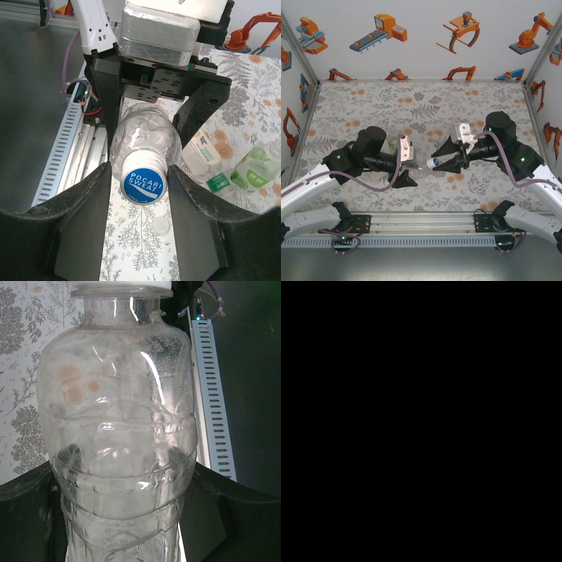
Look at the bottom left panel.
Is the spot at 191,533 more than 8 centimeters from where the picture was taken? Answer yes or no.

Yes

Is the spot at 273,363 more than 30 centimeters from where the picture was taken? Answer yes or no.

Yes

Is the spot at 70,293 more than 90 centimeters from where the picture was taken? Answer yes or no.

No

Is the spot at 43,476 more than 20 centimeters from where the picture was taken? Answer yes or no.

No

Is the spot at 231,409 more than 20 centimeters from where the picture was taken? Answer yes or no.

Yes

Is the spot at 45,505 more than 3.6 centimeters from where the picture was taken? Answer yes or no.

Yes

